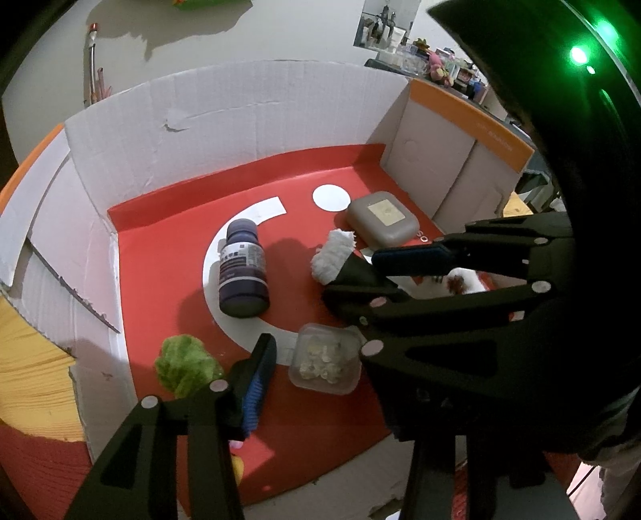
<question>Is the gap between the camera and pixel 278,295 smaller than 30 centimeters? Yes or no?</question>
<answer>yes</answer>
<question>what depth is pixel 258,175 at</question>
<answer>Pixel 258,175 sits about 18.0 centimeters away.</answer>
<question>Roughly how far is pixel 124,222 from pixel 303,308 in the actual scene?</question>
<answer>15.0 centimeters or so.</answer>
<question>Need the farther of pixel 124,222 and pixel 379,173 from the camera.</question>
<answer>Looks like pixel 379,173.</answer>
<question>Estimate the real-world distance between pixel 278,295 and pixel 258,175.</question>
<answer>10.2 centimeters or so.</answer>
